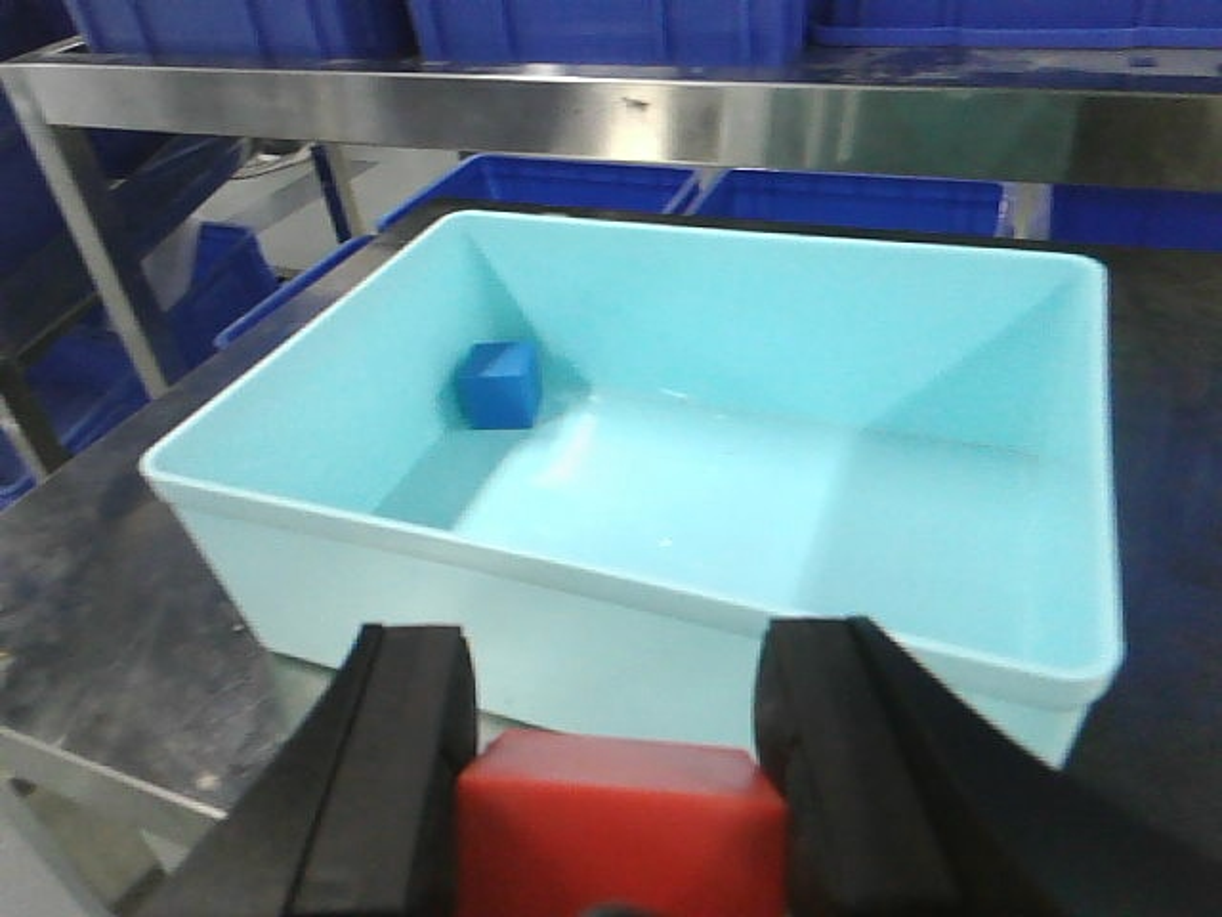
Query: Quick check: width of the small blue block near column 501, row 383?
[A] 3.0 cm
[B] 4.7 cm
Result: B
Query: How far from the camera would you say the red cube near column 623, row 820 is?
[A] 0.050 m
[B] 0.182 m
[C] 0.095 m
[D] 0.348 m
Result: C
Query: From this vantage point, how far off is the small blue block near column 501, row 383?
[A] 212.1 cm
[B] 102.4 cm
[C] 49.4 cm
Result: C
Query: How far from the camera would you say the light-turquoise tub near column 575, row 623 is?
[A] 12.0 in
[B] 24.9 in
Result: A
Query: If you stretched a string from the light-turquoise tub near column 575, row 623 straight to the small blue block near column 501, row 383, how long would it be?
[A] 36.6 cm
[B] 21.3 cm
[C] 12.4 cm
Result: B
